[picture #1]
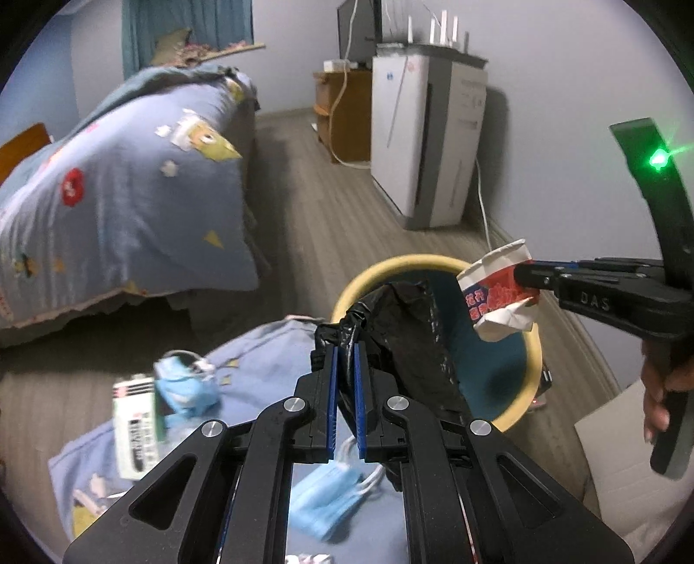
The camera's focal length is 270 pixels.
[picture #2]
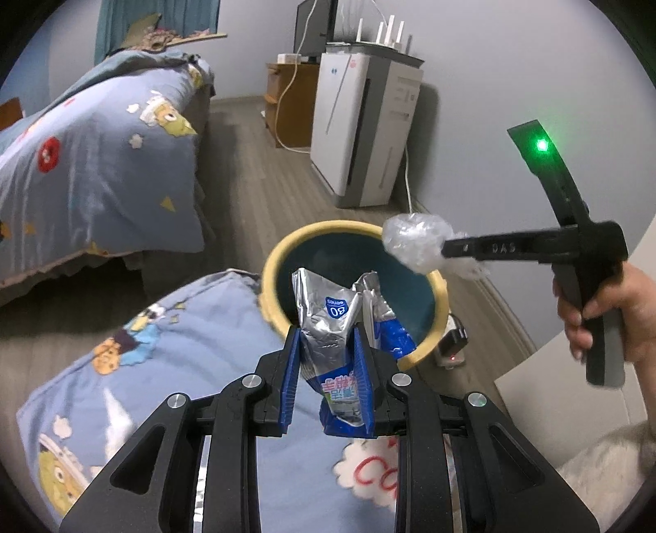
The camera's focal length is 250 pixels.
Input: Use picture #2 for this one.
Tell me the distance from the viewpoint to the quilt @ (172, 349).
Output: about 25.9cm
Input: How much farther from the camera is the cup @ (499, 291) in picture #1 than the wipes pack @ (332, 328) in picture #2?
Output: 8.9cm
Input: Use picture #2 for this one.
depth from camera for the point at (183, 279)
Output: about 59.1cm
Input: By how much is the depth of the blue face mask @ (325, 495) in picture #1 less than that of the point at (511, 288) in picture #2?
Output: 40.1cm
